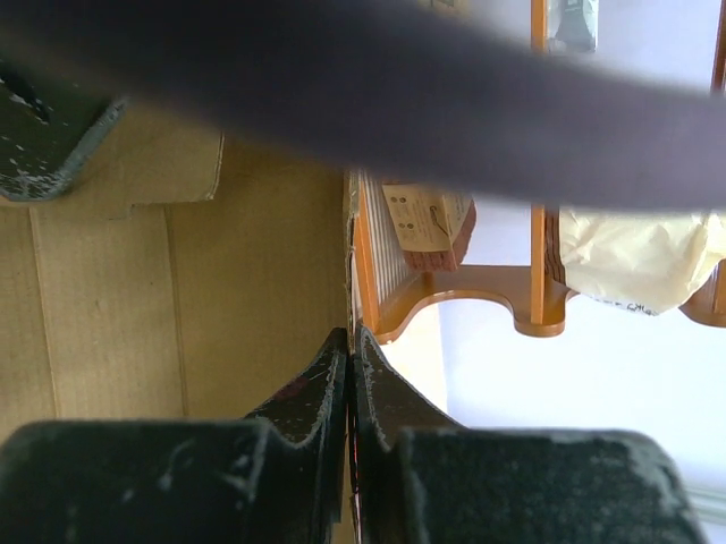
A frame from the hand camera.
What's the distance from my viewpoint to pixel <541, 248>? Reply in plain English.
Close to 0.346 metres.
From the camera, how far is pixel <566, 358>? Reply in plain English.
I'd say 0.630 metres.
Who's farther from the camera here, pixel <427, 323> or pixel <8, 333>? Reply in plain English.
Looks like pixel <427, 323>.
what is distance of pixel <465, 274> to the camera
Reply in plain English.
Close to 0.489 metres.
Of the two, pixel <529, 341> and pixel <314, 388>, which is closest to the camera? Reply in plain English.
Pixel <314, 388> is closer to the camera.
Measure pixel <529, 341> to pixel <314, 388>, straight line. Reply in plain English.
Around 0.611 metres.
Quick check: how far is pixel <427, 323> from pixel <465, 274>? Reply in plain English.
Straight line: 0.152 metres.
